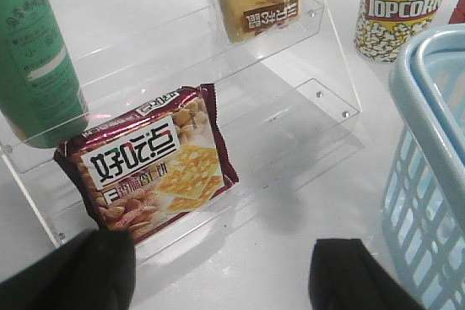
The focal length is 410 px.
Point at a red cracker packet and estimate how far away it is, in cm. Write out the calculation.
Pixel: (150, 170)
Edges: (84, 201), (218, 130)
Apparent size = sqrt((218 - 84)^2 + (201 - 130)^2) = 152 px
Actual size: about 13.5 cm
Distance = focal length * actual size / apparent size = 410 * 13.5 / 152 = 36.4 cm
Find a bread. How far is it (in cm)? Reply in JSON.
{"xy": [257, 7], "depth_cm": 40.3}
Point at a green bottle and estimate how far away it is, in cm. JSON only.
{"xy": [21, 59], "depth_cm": 28.8}
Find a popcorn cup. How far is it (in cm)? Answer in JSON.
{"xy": [398, 18], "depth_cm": 52.3}
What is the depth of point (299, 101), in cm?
54.1
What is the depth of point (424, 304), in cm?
33.7
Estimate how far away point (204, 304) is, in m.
0.372
